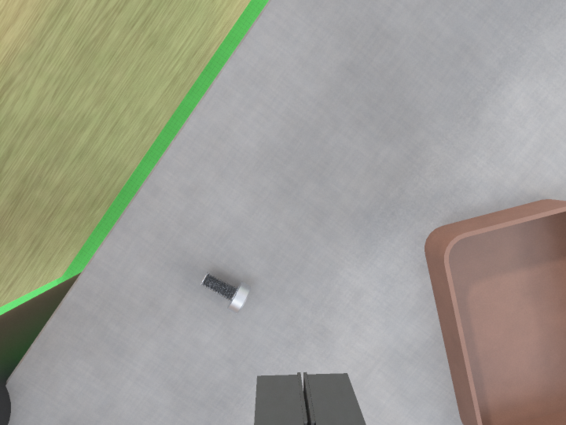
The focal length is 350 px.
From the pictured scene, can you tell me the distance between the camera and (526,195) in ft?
0.89

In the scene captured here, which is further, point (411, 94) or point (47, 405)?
point (47, 405)

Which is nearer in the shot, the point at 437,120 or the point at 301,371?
the point at 437,120

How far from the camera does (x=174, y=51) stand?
66.9cm

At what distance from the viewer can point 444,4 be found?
253 mm

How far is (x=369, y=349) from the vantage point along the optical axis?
0.28 m

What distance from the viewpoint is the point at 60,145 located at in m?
0.54

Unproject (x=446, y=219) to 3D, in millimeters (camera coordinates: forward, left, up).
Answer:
(272, -126, -6)

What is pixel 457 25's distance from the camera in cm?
25.5

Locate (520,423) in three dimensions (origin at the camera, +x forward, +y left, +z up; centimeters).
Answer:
(28.9, -19.5, -17.4)

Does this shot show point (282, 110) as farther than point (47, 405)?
No

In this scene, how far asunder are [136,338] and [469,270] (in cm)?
26.7

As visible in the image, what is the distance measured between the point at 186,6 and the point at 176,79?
7.24 inches

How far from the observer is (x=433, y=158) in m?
0.27

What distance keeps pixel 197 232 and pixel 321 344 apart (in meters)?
0.13

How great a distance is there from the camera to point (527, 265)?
275 millimetres

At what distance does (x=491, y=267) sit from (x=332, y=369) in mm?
149
